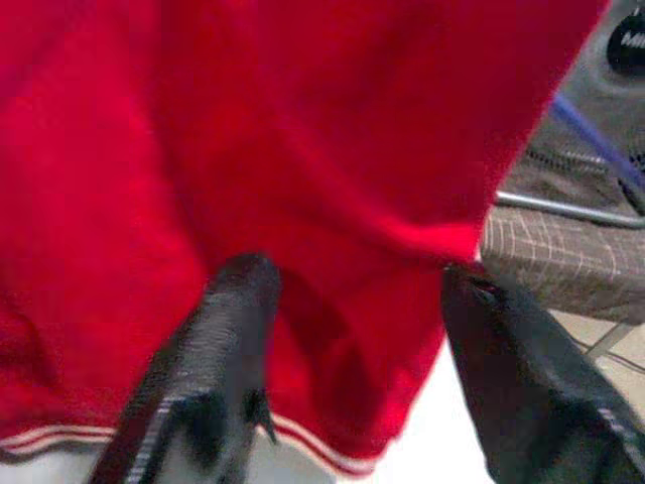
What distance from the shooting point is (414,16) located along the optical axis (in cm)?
8.6

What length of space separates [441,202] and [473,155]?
14 mm

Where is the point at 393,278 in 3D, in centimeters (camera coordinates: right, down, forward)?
(1.8, 0.9, 10.9)

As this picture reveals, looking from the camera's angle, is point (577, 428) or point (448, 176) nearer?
point (577, 428)

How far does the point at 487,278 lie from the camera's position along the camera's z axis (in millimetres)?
83

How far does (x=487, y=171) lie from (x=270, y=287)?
0.194 ft

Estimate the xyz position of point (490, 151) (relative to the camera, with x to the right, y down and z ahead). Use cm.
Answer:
(3.8, -2.2, 9.4)

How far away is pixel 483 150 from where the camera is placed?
0.308ft

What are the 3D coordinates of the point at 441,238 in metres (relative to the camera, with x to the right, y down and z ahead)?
(0.028, -0.002, 0.100)

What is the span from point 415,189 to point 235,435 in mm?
70

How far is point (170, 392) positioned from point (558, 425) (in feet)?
0.184

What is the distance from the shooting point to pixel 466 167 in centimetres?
9.7

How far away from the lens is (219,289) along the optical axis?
0.244 feet

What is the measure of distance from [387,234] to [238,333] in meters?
0.052

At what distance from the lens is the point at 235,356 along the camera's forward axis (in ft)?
0.207

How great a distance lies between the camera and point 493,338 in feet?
0.235

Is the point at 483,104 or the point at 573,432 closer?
the point at 573,432

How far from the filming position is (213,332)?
64 mm

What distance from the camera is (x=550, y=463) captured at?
0.062m

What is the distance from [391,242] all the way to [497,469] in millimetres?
54
